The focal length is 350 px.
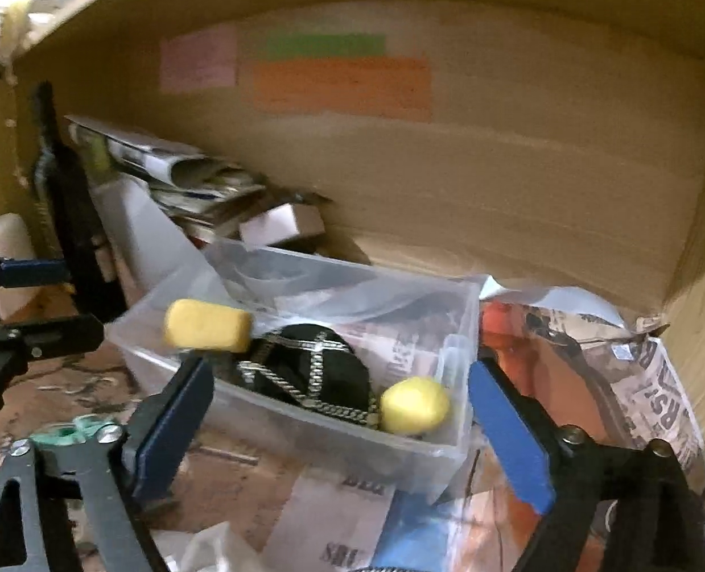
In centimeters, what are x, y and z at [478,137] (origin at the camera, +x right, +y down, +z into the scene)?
(12.4, -14.3, 30.5)

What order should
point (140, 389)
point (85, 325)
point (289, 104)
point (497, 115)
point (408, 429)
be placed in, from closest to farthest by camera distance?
point (85, 325), point (408, 429), point (140, 389), point (497, 115), point (289, 104)

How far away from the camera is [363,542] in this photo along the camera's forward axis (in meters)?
0.174

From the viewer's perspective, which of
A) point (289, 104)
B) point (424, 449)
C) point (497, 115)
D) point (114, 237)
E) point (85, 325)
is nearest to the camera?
point (85, 325)

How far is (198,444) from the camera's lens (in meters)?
0.223

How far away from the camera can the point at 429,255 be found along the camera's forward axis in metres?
0.392

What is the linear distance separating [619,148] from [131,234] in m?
0.513

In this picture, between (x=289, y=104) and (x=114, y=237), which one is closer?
(x=114, y=237)

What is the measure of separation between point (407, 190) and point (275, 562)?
0.352 metres

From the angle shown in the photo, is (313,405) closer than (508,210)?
Yes

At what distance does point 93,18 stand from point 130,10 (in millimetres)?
48

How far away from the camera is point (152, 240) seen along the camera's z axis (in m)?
0.333

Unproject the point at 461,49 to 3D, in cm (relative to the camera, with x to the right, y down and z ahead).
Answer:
(10.5, -22.0, 26.4)

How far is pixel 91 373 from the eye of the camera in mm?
266

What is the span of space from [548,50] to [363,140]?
8.53 inches

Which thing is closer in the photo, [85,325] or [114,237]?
[85,325]

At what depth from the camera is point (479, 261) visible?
1.221 feet

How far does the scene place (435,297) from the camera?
0.300 m

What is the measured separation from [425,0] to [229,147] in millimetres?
300

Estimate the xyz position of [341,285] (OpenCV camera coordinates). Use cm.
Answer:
(-1.1, -0.1, 34.0)

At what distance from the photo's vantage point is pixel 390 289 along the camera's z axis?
315 mm

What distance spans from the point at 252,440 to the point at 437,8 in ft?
1.317

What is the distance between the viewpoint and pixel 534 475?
0.067 m
